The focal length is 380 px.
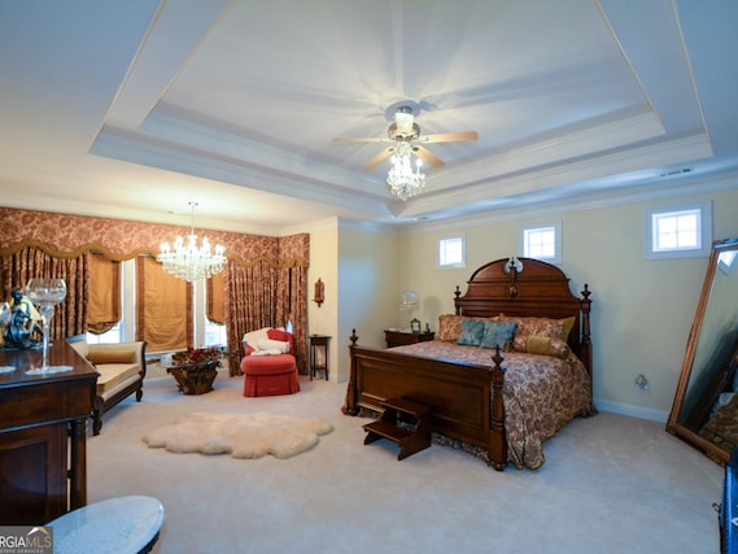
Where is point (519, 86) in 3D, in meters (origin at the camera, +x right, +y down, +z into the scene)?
(1.12, -1.42, 2.75)

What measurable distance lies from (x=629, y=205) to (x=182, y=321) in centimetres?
646

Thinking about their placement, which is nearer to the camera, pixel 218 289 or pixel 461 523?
pixel 461 523

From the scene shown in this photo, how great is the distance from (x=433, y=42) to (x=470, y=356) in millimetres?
3003

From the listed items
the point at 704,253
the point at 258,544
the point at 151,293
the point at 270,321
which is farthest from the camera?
the point at 270,321

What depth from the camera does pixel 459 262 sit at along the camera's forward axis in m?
6.03

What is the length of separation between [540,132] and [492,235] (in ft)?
7.16

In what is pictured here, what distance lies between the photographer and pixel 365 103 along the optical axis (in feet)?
9.97

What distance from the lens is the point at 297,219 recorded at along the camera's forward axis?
20.2 ft

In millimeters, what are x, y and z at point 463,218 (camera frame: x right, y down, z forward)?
(1504, -922, 5868)

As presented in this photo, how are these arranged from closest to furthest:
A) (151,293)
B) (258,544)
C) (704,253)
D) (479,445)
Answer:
1. (258,544)
2. (479,445)
3. (704,253)
4. (151,293)

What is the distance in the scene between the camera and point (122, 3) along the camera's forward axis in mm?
1628

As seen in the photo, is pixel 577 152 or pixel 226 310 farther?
pixel 226 310

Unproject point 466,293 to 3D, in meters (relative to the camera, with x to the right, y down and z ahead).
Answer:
(1.50, 0.26, 5.71)

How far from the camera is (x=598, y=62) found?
2444mm

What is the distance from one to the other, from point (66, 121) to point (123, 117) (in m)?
0.36

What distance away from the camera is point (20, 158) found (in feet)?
11.4

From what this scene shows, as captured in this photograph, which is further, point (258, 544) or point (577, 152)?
point (577, 152)

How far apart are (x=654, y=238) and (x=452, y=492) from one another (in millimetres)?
3603

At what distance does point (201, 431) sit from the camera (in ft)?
12.6

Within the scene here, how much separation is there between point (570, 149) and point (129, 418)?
555 cm

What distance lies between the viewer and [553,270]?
478 cm

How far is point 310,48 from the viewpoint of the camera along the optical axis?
7.78 ft
